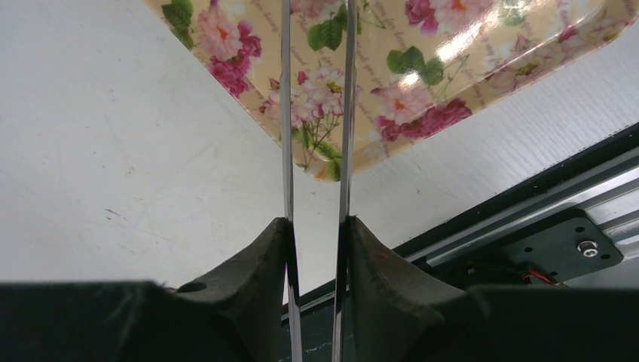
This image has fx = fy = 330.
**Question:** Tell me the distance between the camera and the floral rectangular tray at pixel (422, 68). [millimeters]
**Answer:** Close to 200 mm.

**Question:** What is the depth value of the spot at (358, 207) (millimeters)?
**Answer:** I'd estimate 289 mm.

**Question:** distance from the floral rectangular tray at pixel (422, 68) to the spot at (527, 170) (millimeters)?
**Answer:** Just about 112 mm.

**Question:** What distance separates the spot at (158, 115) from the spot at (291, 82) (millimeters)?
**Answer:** Roughly 125 mm.

